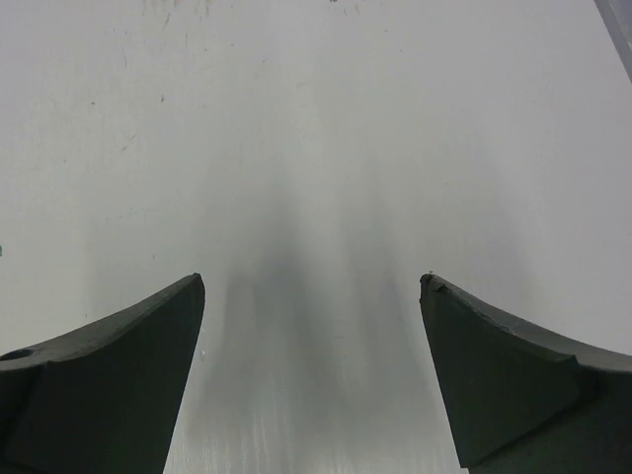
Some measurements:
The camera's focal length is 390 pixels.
Input: how far is it the spot at (589, 276) to the spot at (332, 368)
[mm] Format: JSON
Output: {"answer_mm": 143}
Input: If I'm looking through this camera, how far away is the spot at (365, 89), in mm? Format: JSON
Output: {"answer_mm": 220}
Input: which one is more distant the spot at (53, 141) or the spot at (296, 60)
Format: JSON
Output: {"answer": "spot at (296, 60)"}
Input: Please tell me the depth of the spot at (237, 313) as seen from the camera. [mm] Format: JSON
Output: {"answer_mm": 175}
Input: Where along the depth axis is the spot at (589, 276), counting from the camera, in mm? Format: JSON
Output: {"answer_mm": 198}
Input: distance camera the spot at (619, 338)
[mm] Format: JSON
Output: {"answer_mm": 190}
Input: Now find how far the spot at (619, 338) is from the spot at (296, 60). [mm] Format: JSON
Output: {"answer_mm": 225}
